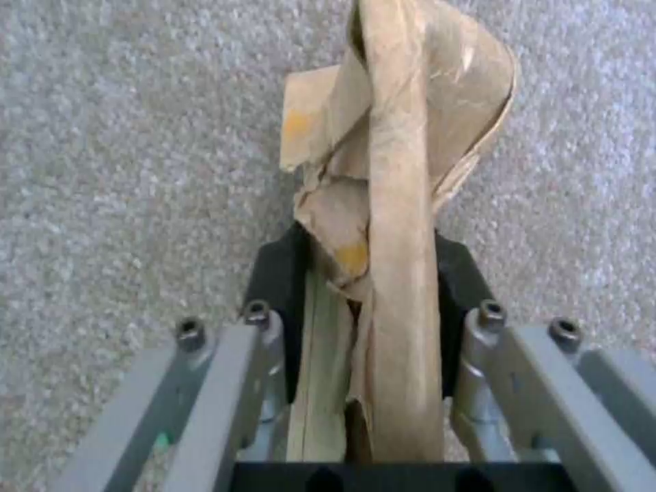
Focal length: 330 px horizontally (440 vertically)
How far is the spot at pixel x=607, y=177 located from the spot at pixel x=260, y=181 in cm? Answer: 15.2 centimetres
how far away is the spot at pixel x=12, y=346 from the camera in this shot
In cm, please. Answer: 10.5 centimetres
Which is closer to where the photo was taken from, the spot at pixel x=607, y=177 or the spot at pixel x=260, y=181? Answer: the spot at pixel x=260, y=181
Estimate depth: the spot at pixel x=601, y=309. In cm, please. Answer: 14.9 centimetres
